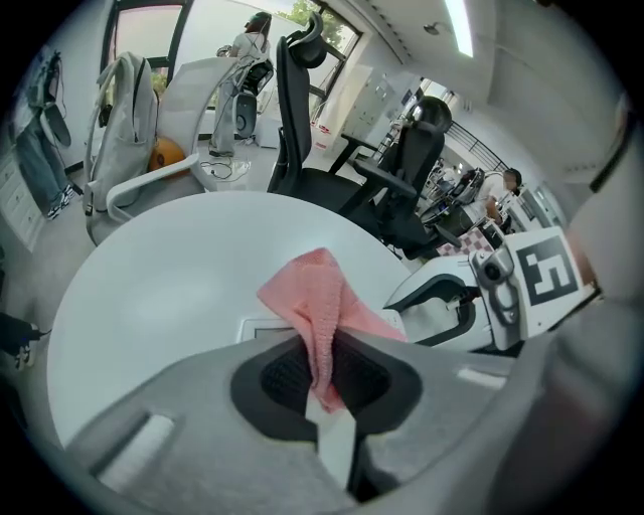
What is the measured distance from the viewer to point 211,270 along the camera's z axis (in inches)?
4.90

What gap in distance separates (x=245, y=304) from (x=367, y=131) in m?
3.446

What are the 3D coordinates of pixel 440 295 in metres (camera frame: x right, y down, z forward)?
(0.141, 0.049, 0.151)

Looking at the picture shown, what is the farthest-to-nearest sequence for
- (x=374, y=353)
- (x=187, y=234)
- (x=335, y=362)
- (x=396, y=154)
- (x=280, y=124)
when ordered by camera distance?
(x=280, y=124), (x=396, y=154), (x=187, y=234), (x=335, y=362), (x=374, y=353)

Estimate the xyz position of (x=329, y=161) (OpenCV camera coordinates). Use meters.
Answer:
(0.126, -1.519, 2.261)

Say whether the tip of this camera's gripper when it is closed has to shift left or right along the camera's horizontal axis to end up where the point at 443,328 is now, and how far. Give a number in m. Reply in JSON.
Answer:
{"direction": "right", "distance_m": 0.200}

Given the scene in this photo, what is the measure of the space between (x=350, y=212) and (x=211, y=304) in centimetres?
52.7

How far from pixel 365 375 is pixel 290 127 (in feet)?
1.868

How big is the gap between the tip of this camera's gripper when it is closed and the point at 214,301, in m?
0.100

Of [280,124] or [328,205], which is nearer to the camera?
[328,205]

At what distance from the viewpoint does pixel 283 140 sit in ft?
1.757

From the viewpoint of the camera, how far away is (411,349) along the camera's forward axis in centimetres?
6.2

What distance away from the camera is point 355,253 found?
0.729 ft

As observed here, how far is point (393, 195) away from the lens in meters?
0.775

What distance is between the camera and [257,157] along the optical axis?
5.366 feet

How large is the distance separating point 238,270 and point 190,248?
5.6cm

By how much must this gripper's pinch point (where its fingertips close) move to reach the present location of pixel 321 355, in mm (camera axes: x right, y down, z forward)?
(-8, 17, -16)

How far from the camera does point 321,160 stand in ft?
7.120

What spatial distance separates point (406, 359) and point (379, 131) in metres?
3.651

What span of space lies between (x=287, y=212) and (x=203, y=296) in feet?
0.493

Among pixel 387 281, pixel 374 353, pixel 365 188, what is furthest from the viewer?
pixel 365 188

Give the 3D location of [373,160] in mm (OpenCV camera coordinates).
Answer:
(1157, -2092, 2980)

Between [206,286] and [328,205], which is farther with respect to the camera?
[328,205]

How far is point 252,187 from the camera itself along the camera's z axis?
1295 millimetres

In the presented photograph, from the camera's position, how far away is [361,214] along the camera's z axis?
73.2cm

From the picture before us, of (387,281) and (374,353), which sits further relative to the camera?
(387,281)

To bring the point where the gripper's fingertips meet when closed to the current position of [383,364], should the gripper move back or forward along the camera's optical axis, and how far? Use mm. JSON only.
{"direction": "back", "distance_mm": 52}
